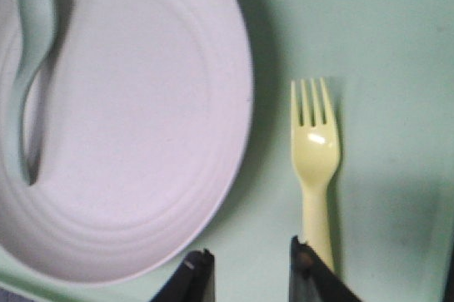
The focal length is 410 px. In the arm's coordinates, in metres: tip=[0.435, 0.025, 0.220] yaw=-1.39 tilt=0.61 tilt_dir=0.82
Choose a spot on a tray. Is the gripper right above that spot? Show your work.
Tray: at (400, 46)
Going straight down, the gripper lands at: (329, 249)
Error right in the image ≈ 0.040 m
Error up in the image ≈ 0.098 m
Image right, in the arm's axes = (cos(yaw), sin(yaw)) = (cos(-1.39), sin(-1.39)) = (0.180, -0.984)
Image up, in the arm's axes = (-sin(yaw), cos(yaw)) = (0.984, 0.180)
Move = error right · image right + error up · image up = 0.040 · (0.180, -0.984) + 0.098 · (0.984, 0.180) = (0.104, -0.022) m
Goal = tip + move = (0.435, 0.025) + (0.104, -0.022) = (0.539, 0.003) m
Length of the move = √(0.104² + (-0.022)²) = 0.106 m
Lined up (within 0.02 m)? 0.106 ≥ 0.02, so no
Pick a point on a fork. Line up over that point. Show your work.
Fork: at (315, 141)
Going straight down, the gripper lands at: (329, 249)
Error right in the image ≈ -0.003 m
Error up in the image ≈ 0.054 m
Image right, in the arm's axes = (cos(yaw), sin(yaw)) = (cos(-1.39), sin(-1.39)) = (0.180, -0.984)
Image up, in the arm's axes = (-sin(yaw), cos(yaw)) = (0.984, 0.180)
Move = error right · image right + error up · image up = -0.003 · (0.180, -0.984) + 0.054 · (0.984, 0.180) = (0.053, 0.013) m
Goal = tip + move = (0.435, 0.025) + (0.053, 0.013) = (0.488, 0.038) m
Length of the move = √(0.053² + 0.013²) = 0.055 m
Lined up to begin with (within 0.02 m)? 0.055 ≥ 0.02, so no
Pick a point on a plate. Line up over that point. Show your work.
Plate: at (139, 102)
Going straight down, the gripper lands at: (329, 249)
Error right in the image ≈ -0.114 m
Error up in the image ≈ 0.091 m
Image right, in the arm's axes = (cos(yaw), sin(yaw)) = (cos(-1.39), sin(-1.39)) = (0.180, -0.984)
Image up, in the arm's axes = (-sin(yaw), cos(yaw)) = (0.984, 0.180)
Move = error right · image right + error up · image up = -0.114 · (0.180, -0.984) + 0.091 · (0.984, 0.180) = (0.069, 0.129) m
Goal = tip + move = (0.435, 0.025) + (0.069, 0.129) = (0.504, 0.154) m
Length of the move = √(0.069² + 0.129²) = 0.146 m
Lined up to begin with (within 0.02 m)? 0.146 ≥ 0.02, so no
